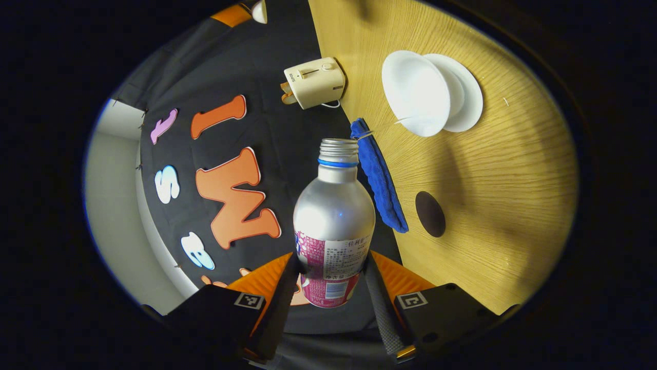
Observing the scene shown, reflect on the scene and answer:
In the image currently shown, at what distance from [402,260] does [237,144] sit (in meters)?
0.816

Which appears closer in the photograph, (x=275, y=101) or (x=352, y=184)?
(x=352, y=184)

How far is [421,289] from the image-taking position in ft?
0.239

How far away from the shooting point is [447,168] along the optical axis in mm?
157

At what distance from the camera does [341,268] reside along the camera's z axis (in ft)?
0.341

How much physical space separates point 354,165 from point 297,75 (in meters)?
0.435

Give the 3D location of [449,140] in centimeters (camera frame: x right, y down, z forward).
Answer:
(12.9, -5.8, 13.4)

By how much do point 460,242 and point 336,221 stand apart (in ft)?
0.684

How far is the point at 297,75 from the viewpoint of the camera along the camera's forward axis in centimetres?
35.0

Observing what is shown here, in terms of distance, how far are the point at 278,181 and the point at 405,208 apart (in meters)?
0.410

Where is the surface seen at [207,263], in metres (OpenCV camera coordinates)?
(-0.605, 0.426, 0.568)

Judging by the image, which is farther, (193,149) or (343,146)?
(193,149)

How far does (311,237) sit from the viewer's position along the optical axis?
9.9 centimetres

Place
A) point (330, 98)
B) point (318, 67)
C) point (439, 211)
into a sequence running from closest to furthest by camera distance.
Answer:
point (439, 211) < point (318, 67) < point (330, 98)

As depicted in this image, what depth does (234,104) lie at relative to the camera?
20.30 inches

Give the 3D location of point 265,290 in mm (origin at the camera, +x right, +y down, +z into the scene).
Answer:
(-39, 72, 78)

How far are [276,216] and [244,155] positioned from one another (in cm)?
28.7

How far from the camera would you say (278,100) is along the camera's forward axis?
1.752 feet

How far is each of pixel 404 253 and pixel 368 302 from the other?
293 mm

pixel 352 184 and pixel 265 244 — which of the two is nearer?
pixel 352 184

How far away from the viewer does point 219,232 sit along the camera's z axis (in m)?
0.541

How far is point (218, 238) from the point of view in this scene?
544 mm

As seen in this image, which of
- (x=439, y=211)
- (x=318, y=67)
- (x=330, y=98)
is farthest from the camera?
(x=330, y=98)
